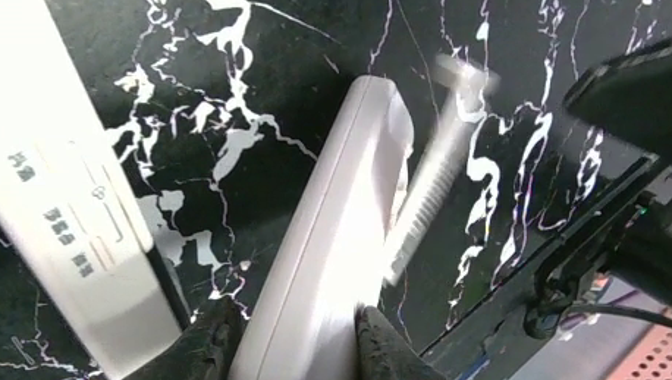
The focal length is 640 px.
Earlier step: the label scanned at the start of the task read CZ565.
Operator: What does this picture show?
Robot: A smooth, pale elongated object sits between dark gripper fingers over a black surface with white marble veins, with a blurry screw-like object, a white box-like item and some dark equipment nearby.
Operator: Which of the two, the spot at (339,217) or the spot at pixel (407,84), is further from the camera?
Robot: It would be the spot at pixel (407,84).
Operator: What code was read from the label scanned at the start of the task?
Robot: The label read CZ565.
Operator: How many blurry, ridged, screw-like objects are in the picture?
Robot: Just one
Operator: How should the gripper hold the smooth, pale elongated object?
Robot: Grip it firmly but gently on both sides so that its smooth surface doesn't slip or get scratched.
